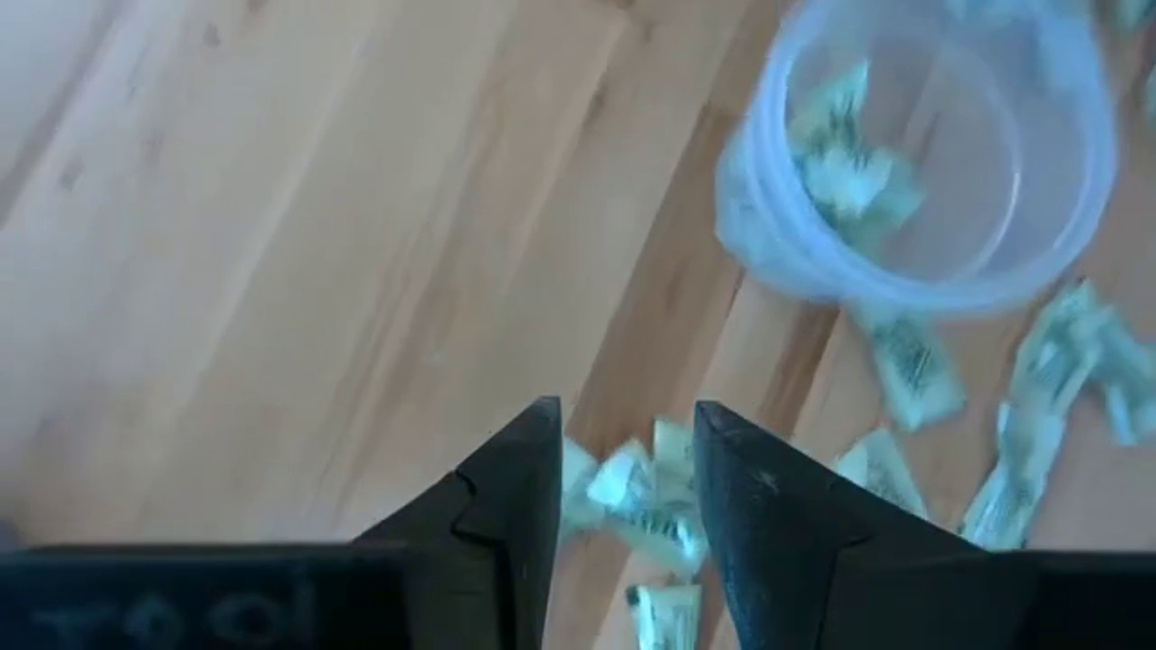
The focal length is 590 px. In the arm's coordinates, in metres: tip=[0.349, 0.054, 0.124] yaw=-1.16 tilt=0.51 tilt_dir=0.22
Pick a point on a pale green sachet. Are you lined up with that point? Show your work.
Pale green sachet: at (925, 398)
Where the gripper would land: (576, 426)
Gap right in the picture ≈ 0.147 m
Gap up in the picture ≈ 0.010 m
Picture right, in the arm's axes = (cos(yaw), sin(yaw)) = (cos(-1.16), sin(-1.16)) = (0.399, -0.917)
Picture up, in the arm's axes = (-sin(yaw), cos(yaw)) = (0.917, 0.399)
Move = gap right × picture right + gap up × picture up = 0.147 × (0.399, -0.917) + 0.010 × (0.917, 0.399) = (0.068, -0.131) m
New position = tip + move = (0.349, 0.054) + (0.068, -0.131) = (0.417, -0.077) m
Length of the move = √(0.068² + (-0.131)²) = 0.148 m
Lined up (within 0.02 m)? 0.148 ≥ 0.02, so no
